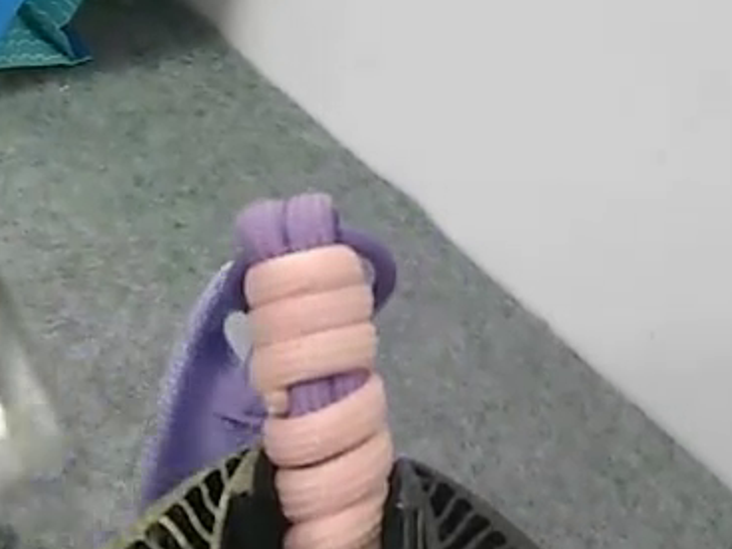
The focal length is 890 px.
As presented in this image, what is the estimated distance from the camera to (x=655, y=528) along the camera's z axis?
1.446ft

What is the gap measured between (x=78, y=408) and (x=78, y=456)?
0.02 m

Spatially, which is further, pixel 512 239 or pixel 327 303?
pixel 512 239

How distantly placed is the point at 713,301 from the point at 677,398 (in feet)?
0.21

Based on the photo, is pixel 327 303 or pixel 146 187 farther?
pixel 146 187

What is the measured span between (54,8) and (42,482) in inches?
10.51

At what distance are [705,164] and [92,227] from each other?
0.30 m

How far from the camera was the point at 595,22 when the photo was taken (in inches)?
16.38

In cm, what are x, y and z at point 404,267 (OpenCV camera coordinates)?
(2.2, -0.4, 51.1)

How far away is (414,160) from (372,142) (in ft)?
0.11

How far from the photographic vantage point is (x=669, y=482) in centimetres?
46.1

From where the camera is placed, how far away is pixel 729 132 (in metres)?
0.39

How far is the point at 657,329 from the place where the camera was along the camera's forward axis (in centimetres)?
46.5

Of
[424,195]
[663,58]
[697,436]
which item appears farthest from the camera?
[424,195]

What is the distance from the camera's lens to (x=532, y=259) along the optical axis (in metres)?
0.50

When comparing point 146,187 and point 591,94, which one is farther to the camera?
point 146,187

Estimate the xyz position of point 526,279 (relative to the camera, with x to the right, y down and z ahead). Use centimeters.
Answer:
(9.2, 0.3, 51.1)

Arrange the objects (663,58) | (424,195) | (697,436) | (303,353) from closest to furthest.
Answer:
1. (303,353)
2. (663,58)
3. (697,436)
4. (424,195)

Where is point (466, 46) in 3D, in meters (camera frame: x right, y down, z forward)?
(0.052, -0.119, 0.471)

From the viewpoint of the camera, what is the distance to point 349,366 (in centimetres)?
12.1

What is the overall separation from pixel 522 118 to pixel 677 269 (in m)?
0.11

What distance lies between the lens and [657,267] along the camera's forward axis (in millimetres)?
450

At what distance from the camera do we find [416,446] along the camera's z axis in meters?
0.43
